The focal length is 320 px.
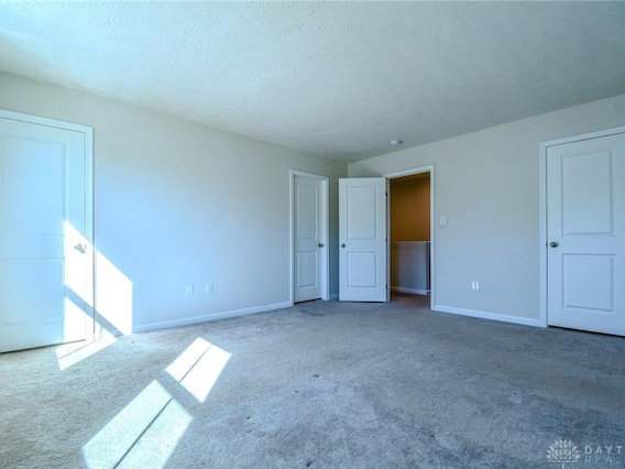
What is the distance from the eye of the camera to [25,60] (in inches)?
101

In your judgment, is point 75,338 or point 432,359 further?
point 75,338

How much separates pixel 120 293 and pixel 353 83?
3.07 m

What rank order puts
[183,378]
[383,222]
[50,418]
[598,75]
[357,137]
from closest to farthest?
[50,418], [183,378], [598,75], [357,137], [383,222]

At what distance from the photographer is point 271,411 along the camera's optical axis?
1807mm

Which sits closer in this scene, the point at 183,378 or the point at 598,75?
the point at 183,378

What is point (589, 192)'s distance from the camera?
3304 mm

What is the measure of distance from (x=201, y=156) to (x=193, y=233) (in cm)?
95

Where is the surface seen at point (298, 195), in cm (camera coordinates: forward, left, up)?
(508, 21, 62)

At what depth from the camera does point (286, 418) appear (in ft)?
5.66

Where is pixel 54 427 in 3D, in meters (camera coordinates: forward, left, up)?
(1.67, 1.33, -0.99)

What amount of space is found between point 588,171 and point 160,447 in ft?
14.3

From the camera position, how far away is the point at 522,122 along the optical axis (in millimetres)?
3711

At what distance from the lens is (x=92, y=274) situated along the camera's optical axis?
3137mm

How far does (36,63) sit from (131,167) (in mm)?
1090

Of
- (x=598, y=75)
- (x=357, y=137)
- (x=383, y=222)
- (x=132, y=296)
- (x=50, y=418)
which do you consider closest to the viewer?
(x=50, y=418)

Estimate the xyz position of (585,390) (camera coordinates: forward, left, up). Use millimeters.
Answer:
(2029, -1755, -999)

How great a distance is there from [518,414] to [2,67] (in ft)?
14.8

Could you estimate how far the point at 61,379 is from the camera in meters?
2.26

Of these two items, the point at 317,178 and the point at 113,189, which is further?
the point at 317,178

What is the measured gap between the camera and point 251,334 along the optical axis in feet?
11.0

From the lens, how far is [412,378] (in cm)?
222

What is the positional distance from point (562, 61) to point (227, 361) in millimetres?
3549
